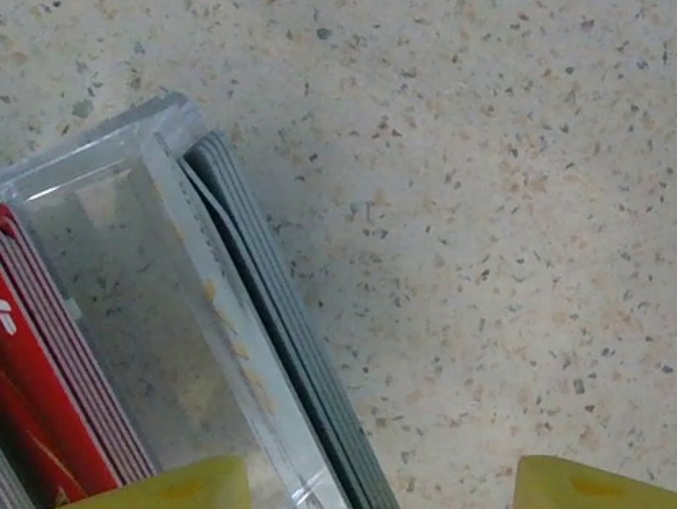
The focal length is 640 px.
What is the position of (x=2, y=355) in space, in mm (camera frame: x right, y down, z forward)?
(-59, 18, 116)

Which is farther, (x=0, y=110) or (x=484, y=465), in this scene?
(x=484, y=465)

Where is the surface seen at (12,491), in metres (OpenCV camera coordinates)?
(-0.062, 0.045, 0.124)

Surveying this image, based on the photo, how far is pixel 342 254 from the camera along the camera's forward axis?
0.17 m

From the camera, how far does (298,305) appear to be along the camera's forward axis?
0.333ft

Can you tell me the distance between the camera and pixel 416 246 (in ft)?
0.57

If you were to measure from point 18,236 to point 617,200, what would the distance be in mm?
150

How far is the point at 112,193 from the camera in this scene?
0.16 metres

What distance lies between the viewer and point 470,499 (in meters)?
0.18

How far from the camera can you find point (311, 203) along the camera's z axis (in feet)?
0.56

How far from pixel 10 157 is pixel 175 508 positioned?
0.12 m

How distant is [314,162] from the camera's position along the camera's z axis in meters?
0.17

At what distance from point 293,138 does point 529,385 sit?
0.315ft

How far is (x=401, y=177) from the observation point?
17.1 cm

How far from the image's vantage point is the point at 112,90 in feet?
0.53

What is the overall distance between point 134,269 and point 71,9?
65 mm

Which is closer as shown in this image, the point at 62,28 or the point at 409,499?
the point at 62,28

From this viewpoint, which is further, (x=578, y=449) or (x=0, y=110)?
(x=578, y=449)

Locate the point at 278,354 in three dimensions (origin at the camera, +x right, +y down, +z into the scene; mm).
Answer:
(-10, 16, 105)

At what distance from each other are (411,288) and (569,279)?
4.6cm

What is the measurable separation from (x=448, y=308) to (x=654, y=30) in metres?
0.10
